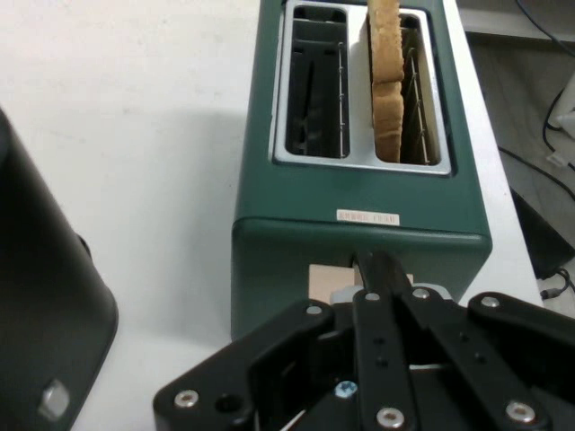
Which is farther away in this picture, the tan lever at (325, 281) or the spot at pixel (349, 35)?
the spot at pixel (349, 35)
How far into the scene is the toaster at (305, 197), counting from the camera?
about 9.5 inches
Which object has the greater depth, the spot at pixel (4, 200) or the spot at pixel (48, 180)?
the spot at pixel (48, 180)
Is the spot at pixel (145, 275) out past 20 inches from the camera?
no
Depth to the spot at pixel (197, 187), please.
about 17.3 inches
distance from camera to the spot at pixel (189, 103)?
about 19.6 inches
